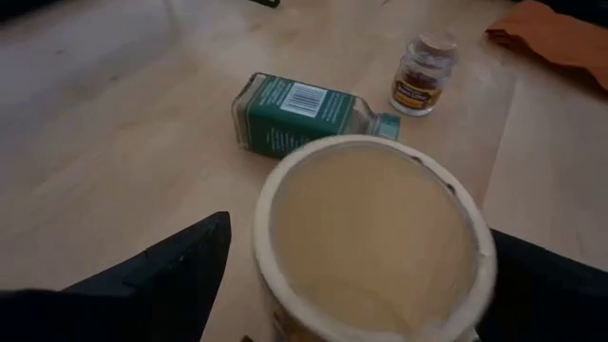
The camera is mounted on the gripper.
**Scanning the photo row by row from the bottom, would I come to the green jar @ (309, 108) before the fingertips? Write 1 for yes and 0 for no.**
0

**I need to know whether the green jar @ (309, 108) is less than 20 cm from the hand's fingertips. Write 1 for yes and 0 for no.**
1

